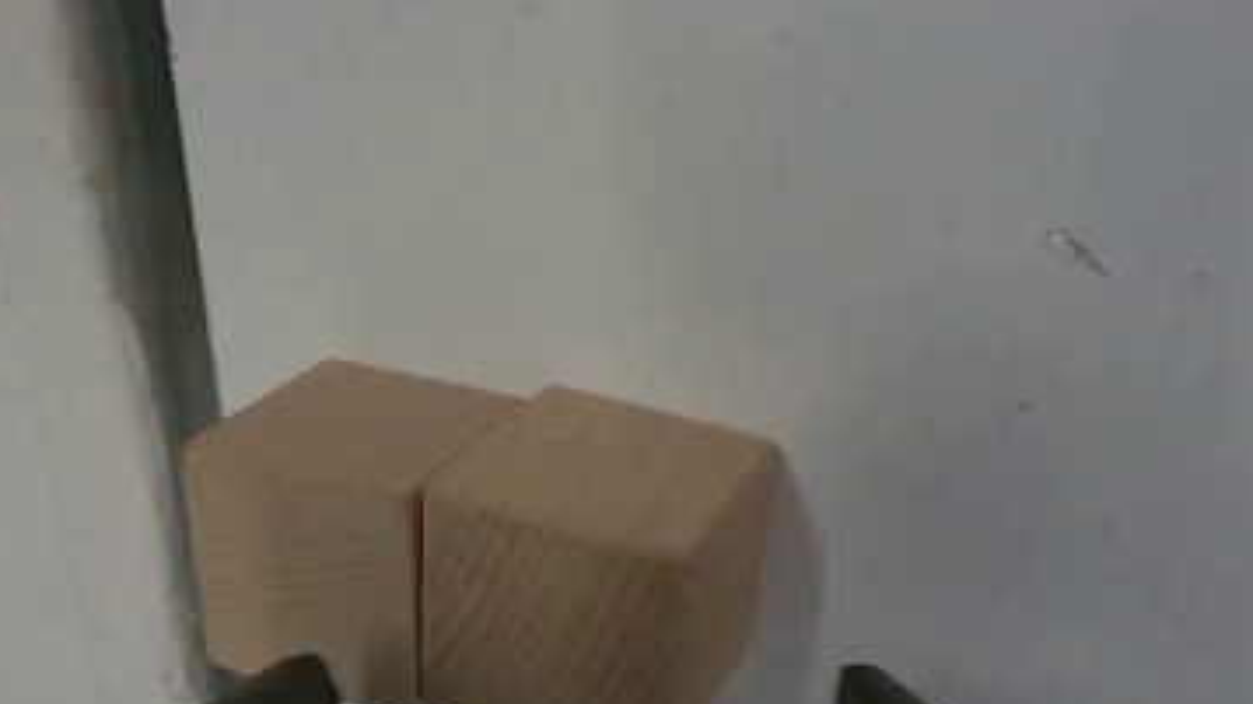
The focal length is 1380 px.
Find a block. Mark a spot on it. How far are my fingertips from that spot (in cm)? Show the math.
Where the fingertips would meet: at (577, 692), depth ~ 14.9 cm
Block: at (603, 527), depth ~ 14.0 cm
Ahead = object depth - fingertip depth = 14.0 - 14.9 = -0.9 cm
Right of the fingertips ~ 0.3 cm
Down from the fingertips ~ -1.8 cm
Total distance = sqrt(ahead**2 + right**2 + down**2) = sqrt((-0.9)**2 + 0.3**2 + (-1.8)**2) = 2.0 cm
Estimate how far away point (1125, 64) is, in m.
0.126
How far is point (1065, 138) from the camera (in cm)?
13.1
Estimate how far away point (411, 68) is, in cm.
15.5
